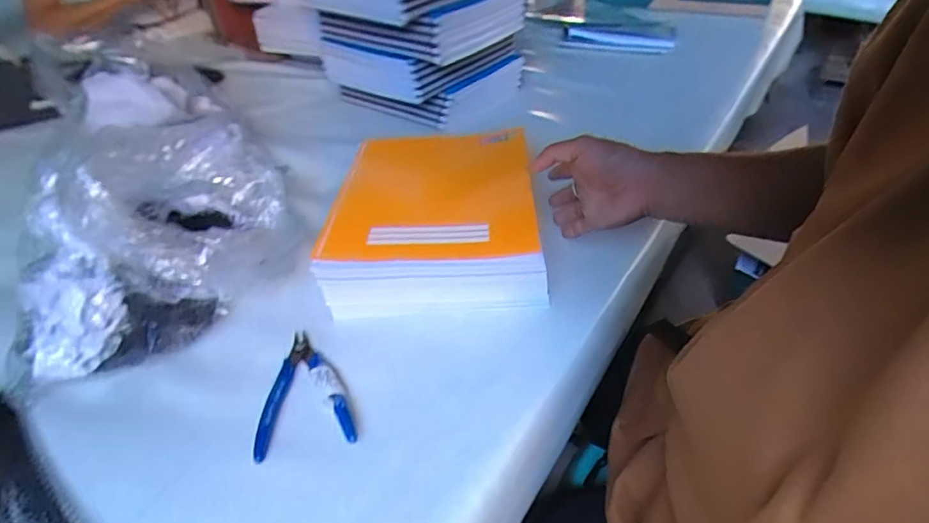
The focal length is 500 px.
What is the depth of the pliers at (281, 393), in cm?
39.8
